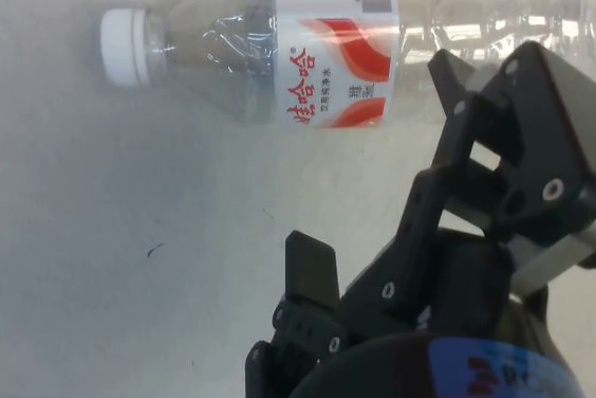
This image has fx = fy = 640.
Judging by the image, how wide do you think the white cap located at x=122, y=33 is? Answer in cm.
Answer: About 1.7 cm.
